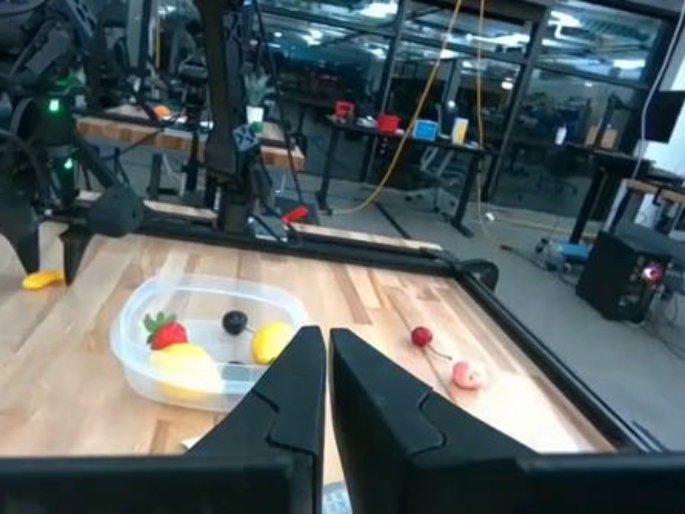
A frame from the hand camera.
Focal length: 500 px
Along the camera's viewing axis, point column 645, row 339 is 3.10 m out.
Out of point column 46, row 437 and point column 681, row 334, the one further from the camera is point column 681, row 334.
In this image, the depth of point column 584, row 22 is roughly 4.56 m.
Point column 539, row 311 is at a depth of 3.17 m.
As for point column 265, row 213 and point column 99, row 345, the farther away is point column 265, row 213.
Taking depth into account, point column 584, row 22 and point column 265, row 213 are 4.76 m apart.
